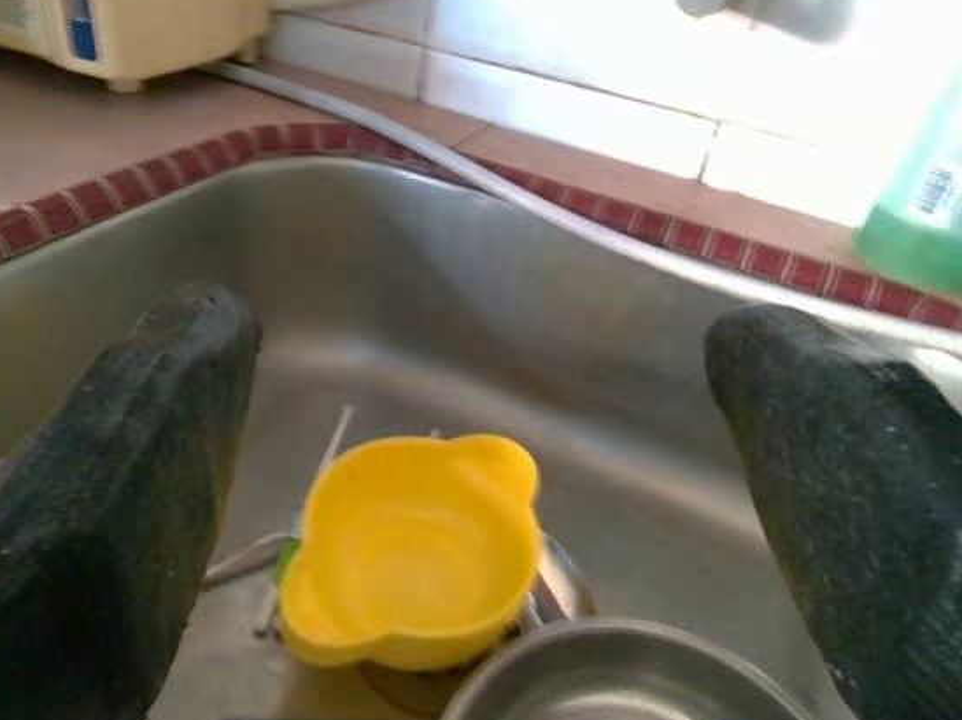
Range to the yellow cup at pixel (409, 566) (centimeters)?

30.7 cm

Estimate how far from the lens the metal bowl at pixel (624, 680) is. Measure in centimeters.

29.3 cm

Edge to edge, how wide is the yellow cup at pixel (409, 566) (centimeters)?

11.0 cm

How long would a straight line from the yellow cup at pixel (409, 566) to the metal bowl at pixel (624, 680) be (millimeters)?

102 mm

